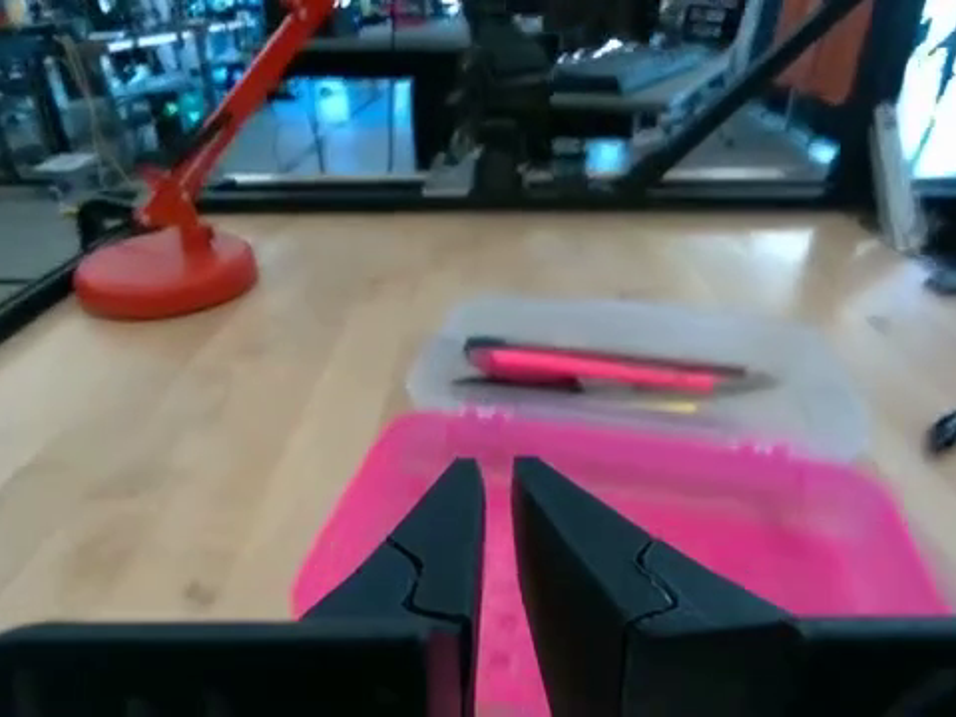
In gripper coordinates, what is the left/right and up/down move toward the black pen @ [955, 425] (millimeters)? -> right: 272 millimeters, down: 93 millimeters
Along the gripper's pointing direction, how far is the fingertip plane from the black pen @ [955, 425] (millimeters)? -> 218 millimeters
